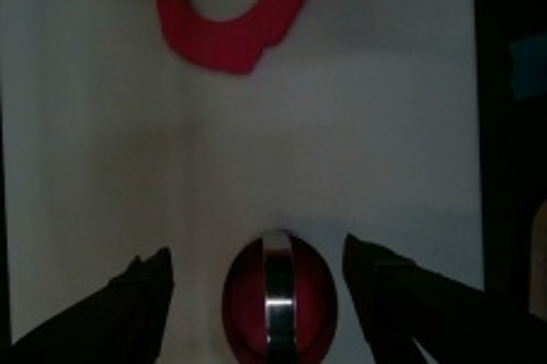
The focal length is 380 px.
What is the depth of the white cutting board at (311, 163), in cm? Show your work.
True size ≈ 24.6 cm
Edges: (7, 173), (477, 158)
Apparent size = √((477 - 7)² + (173 - 158)²) = 470 px
Distance = focal length · true size / apparent size = 380 · 24.6 / 470 = 19.9 cm
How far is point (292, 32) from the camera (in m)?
0.192
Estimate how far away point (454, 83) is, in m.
0.186
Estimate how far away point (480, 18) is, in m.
0.185
